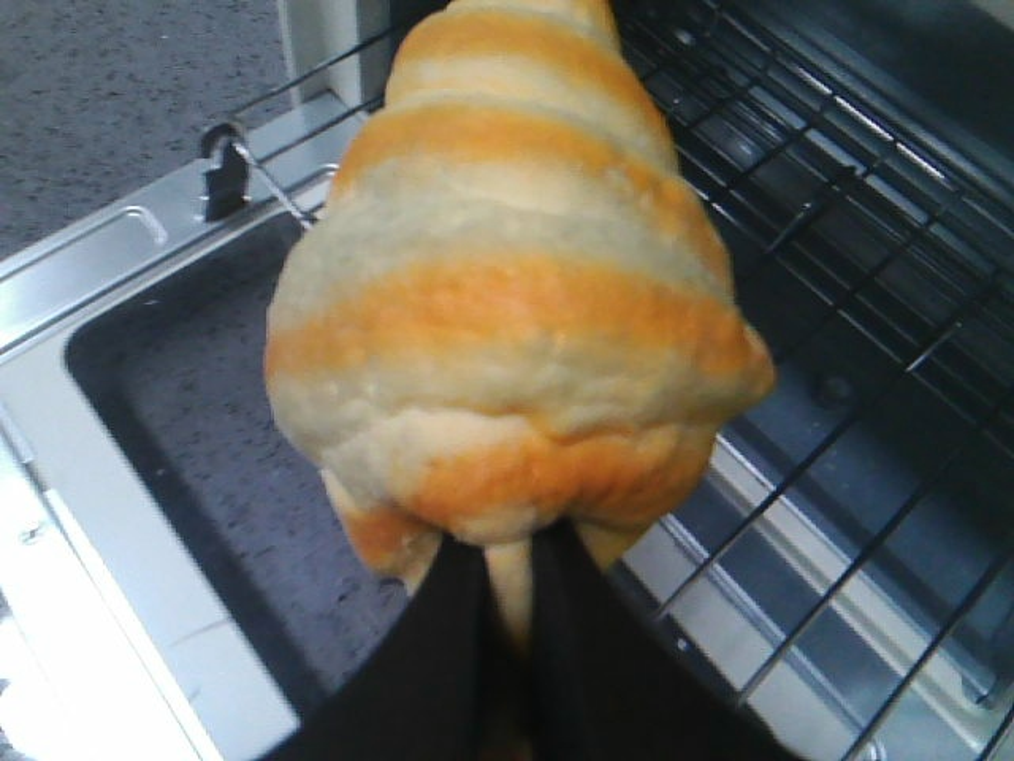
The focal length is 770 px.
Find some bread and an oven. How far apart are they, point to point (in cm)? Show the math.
Bread: at (512, 347), depth ≈ 10.2 cm
Oven: at (192, 601), depth ≈ 20.2 cm
Gap in the image plane ≈ 10.4 cm
Depth gap = 20.2 - 10.2 = 10.0 cm
Straight-line distance = √(gap in the image plane² + depth gap²) = √(10.4² + 10.0²) = 14.4 cm
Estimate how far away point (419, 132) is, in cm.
12.2
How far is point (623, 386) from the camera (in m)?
0.11
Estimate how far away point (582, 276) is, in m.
0.10
